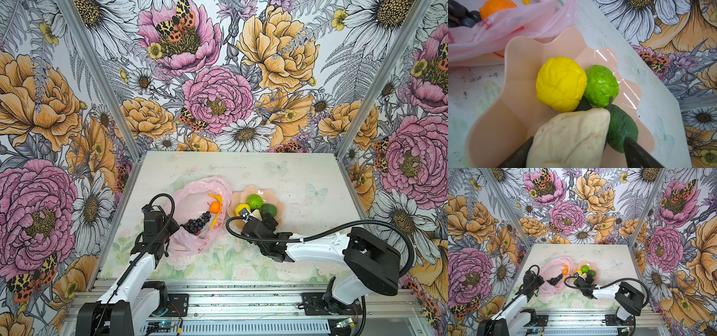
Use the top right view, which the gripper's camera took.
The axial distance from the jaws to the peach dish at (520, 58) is 2.1 inches.
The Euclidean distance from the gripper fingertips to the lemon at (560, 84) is 2.4 inches.
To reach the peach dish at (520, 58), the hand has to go left.
